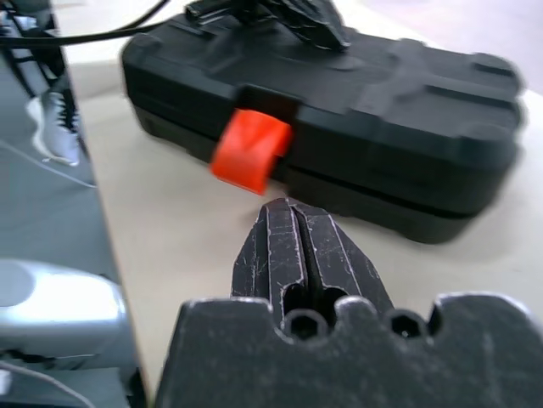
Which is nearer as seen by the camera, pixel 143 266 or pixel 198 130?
pixel 143 266

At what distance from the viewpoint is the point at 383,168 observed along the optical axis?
0.521ft

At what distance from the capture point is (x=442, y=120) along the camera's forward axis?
6.22 inches

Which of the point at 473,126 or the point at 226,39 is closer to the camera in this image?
the point at 473,126

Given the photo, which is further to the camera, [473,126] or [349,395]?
[473,126]

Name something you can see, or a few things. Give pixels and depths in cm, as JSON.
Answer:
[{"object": "orange latch", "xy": [251, 150], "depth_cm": 15.9}]

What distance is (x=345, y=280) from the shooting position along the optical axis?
0.063 metres

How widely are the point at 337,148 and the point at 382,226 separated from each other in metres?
0.054

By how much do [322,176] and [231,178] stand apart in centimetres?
4.8

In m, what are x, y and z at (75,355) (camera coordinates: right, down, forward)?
(-0.199, 0.160, 0.338)

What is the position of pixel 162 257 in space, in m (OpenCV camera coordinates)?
(-0.055, 0.030, 0.174)

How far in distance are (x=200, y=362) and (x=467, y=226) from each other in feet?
0.563

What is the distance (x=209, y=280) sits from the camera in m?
0.166

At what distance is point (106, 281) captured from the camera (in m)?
0.381

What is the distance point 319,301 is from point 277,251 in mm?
13

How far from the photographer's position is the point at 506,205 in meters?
0.207

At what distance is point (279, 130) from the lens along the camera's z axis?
0.162 meters

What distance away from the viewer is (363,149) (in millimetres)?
157
